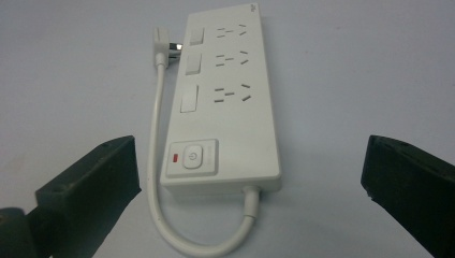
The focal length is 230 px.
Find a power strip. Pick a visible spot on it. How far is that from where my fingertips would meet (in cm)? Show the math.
Where the fingertips would meet: pixel (245, 142), depth: about 11.2 cm
Power strip: pixel (221, 155), depth: about 16.9 cm
Forward = object depth - fingertip depth = 16.9 - 11.2 = 5.7 cm
Right of the fingertips: about -1.3 cm
Down from the fingertips: about 1.3 cm
Total distance = sqrt(forward^2 + right^2 + down^2) = sqrt(5.7^2 + (-1.3)^2 + 1.3^2) = 6.0 cm
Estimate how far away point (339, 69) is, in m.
0.225
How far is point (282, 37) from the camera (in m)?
0.265
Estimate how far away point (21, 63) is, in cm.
33.2
